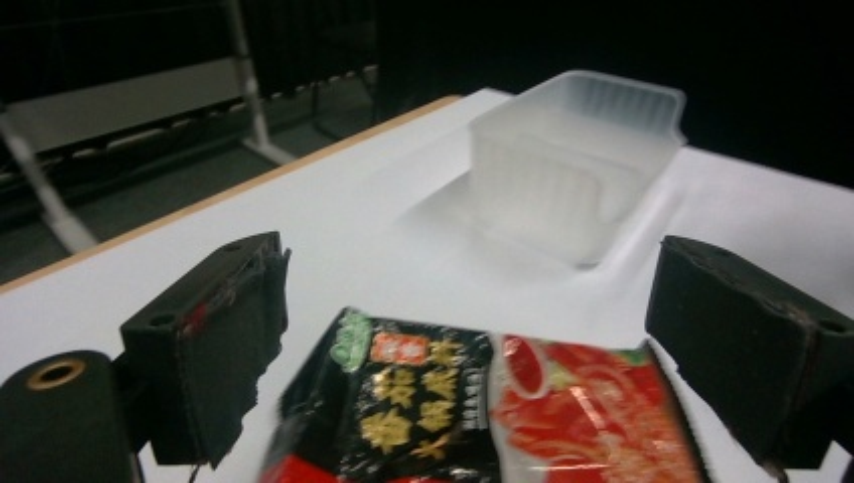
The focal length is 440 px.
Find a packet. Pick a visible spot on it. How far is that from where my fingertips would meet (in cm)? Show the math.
Where the fingertips would meet: pixel (464, 270), depth ≈ 11.4 cm
Packet: pixel (425, 403), depth ≈ 24.3 cm
Forward = object depth - fingertip depth = 24.3 - 11.4 = 12.9 cm
Right of the fingertips ≈ -1.0 cm
Down from the fingertips ≈ 8.3 cm
Total distance = √(forward² + right² + down²) = √(12.9² + (-1.0)² + 8.3²) = 15.4 cm
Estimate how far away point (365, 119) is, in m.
2.277
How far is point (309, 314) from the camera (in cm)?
32.0
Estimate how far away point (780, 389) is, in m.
0.065
